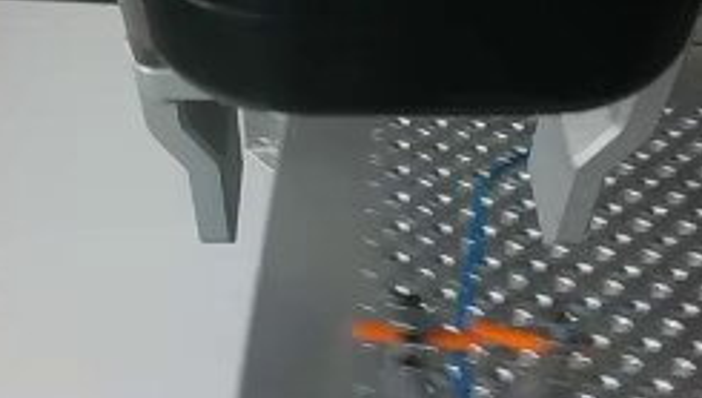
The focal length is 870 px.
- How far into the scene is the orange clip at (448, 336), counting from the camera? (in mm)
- about 361 mm
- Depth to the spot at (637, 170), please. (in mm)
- about 439 mm
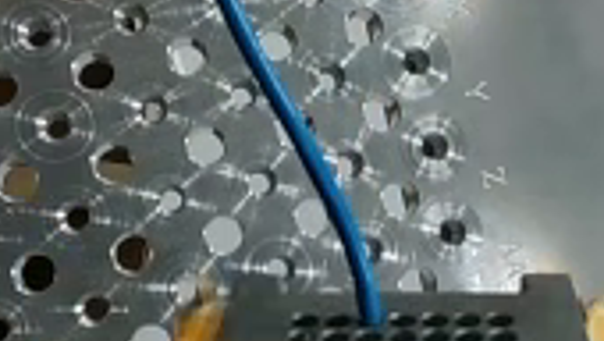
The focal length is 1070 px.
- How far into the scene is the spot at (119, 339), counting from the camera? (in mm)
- about 230 mm
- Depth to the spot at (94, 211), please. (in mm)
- about 232 mm
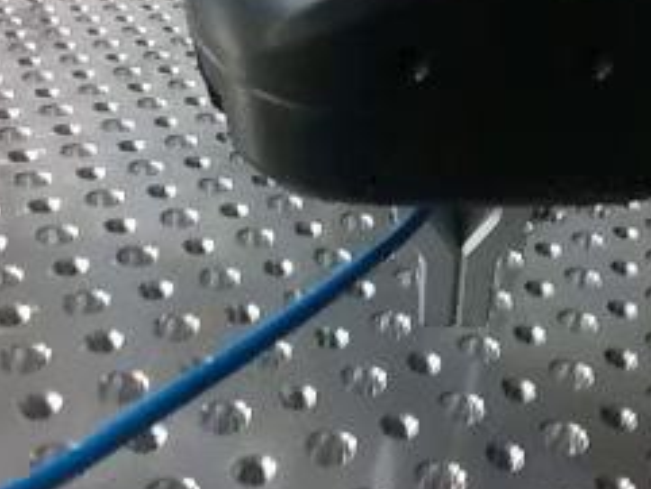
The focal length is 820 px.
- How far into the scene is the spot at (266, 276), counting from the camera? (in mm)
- about 188 mm
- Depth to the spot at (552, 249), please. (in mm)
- about 213 mm
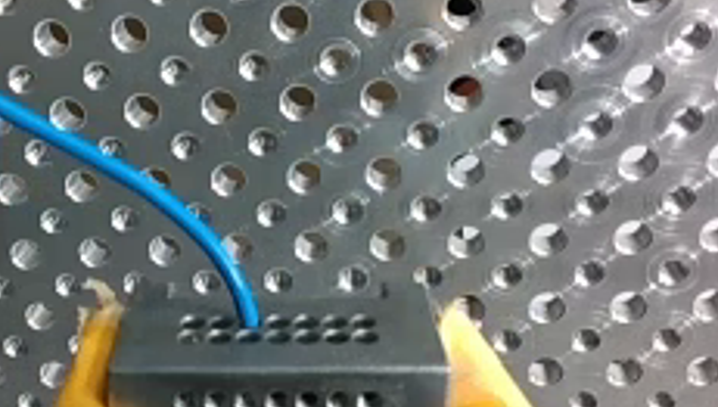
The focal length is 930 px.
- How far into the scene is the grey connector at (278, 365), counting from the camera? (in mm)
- about 119 mm
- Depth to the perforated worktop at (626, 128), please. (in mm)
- about 231 mm
